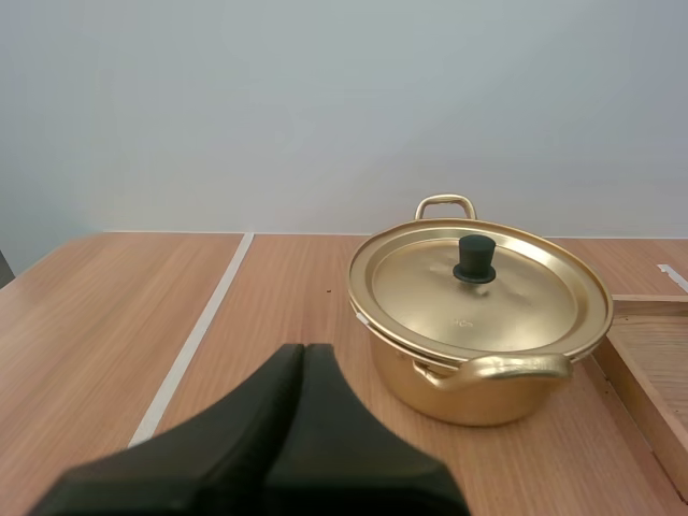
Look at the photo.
Question: What distance is the pot at (481, 324) from the camera at? Roughly is fine.
Answer: 24 cm.

Question: I'm wondering how far the spot at (24, 457) is from the spot at (103, 376). Roughly is fine.
Answer: 7 cm.

Question: what depth is the spot at (294, 197) at
Roughly is fine.
Answer: 48 cm.

Question: If you stretched a string from the spot at (205, 295) straight to the pot at (481, 324), how long would it be? Roughly is fine.
Answer: 26 cm.

Question: how far away is the spot at (24, 457) from the camera in this shot
Roughly is fine.
Answer: 25 cm.

